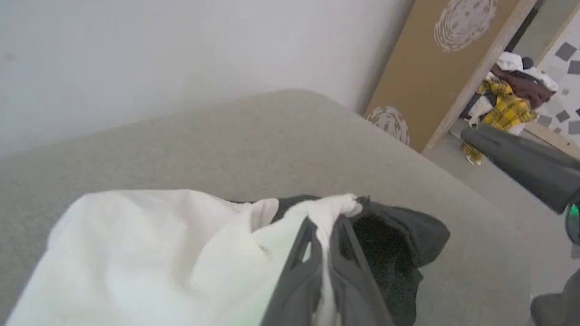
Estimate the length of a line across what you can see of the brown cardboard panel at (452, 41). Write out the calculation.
Real span ≈ 23.6 cm
Edge pixels: (410, 14), (481, 60)
Span in the image = √((481 − 410)² + (60 − 14)²) = 85 px
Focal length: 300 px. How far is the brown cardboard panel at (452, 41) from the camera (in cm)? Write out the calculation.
Depth = focal length × real span / span in the image = 300 × 23.6 / 85 = 83.3 cm
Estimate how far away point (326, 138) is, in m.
0.457
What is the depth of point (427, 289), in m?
0.302
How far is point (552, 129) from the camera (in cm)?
197.6
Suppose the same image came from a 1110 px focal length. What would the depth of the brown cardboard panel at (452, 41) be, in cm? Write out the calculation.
Depth = focal length × real span / span in the image = 1110 × 23.6 / 85 = 308.2 cm
